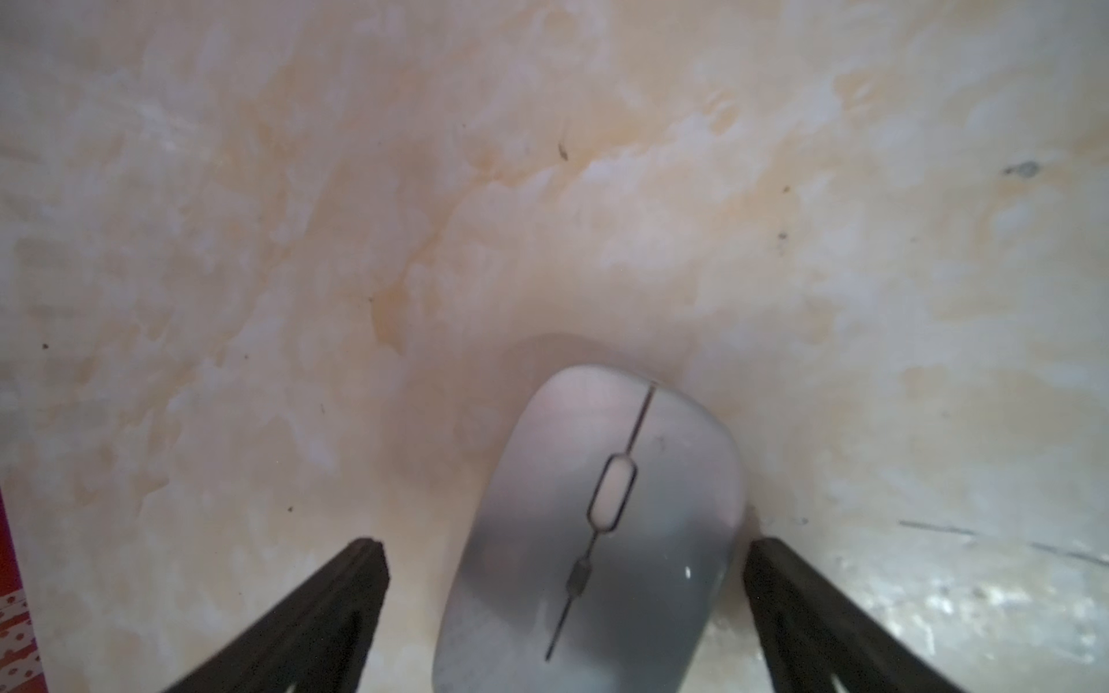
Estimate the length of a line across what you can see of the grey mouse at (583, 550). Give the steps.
True size ≈ 5.8 cm
Edge pixels: (476, 513), (715, 596)
Apparent size = √((715 − 476)² + (596 − 513)²) = 253 px
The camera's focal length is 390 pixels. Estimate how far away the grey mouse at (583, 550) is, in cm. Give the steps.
Distance = focal length × true size ÷ apparent size = 390 × 5.8 ÷ 253 = 8.9 cm
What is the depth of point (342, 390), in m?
0.13
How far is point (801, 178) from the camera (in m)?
0.09
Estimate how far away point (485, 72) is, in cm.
10.9
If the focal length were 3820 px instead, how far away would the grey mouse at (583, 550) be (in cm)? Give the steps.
Distance = focal length × true size ÷ apparent size = 3820 × 5.8 ÷ 253 = 87.6 cm
